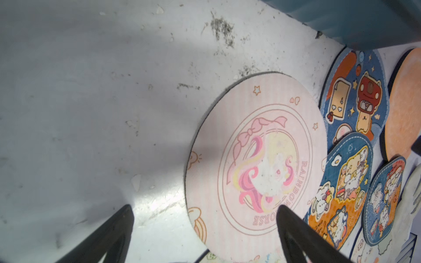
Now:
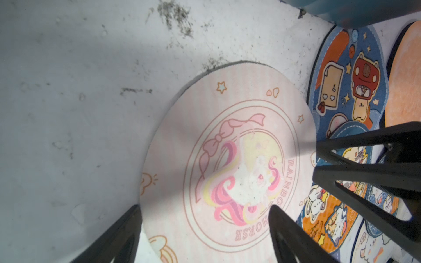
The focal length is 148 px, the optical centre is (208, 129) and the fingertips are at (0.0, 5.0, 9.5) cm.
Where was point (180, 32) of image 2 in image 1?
[225, 43]
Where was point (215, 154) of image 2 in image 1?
[246, 145]
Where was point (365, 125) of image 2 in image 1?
[367, 137]
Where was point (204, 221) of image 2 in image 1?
[231, 201]
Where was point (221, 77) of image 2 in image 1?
[257, 82]
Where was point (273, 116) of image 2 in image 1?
[293, 121]
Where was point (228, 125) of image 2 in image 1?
[258, 122]
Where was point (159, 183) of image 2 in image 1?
[202, 162]
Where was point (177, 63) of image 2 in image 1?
[220, 67]
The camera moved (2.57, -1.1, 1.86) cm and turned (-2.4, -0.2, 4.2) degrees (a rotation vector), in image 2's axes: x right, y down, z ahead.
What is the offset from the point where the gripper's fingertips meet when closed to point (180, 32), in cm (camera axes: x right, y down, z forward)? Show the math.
Match in image 1: (225, 43)
Lens distortion: small
Corrected for the turn = (225, 43) rotated by (2.4, 0.2, -4.2) degrees = (219, 33)
Parallax in x = 219 - 180 = 39 px
Pixels from centre = 219 - 208 = 11 px
Depth = (focal length * move right - pixels from centre * move ahead) / parallax = (148 * 2.57 - 11 * 1.86) / 39 = (380.36 - 20.46) / 39 = 359.9 / 39 = 9.2 cm
Right of the camera ≈ -1.7 cm
Down from the camera ≈ -5.7 cm
From the fingertips = (right, down, depth) - fingertips = (-1.7, -5.7, 9.2) - (0.0, 5.0, 9.5) = (-1.7, -10.7, -0.3) cm
If I closed now, would that point be between the fingertips? no
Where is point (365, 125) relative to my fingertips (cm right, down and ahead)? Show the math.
Match in image 1: (367, 137)
Lens distortion: small
Corrected for the turn = (367, 137) rotated by (2.4, 0.2, -4.2) degrees = (368, 119)
Parallax in y = 119 - 125 = -6 px, too small to triangulate
Depth ≈ 21.2 cm
Right of the camera ≈ 22.7 cm
Down from the camera ≈ -0.5 cm
From the fingertips = (right, down, depth) - fingertips = (22.7, -0.5, 21.2) - (0.0, 5.0, 9.5) = (22.7, -5.5, 11.7) cm
If I closed now, would that point be between the fingertips? no
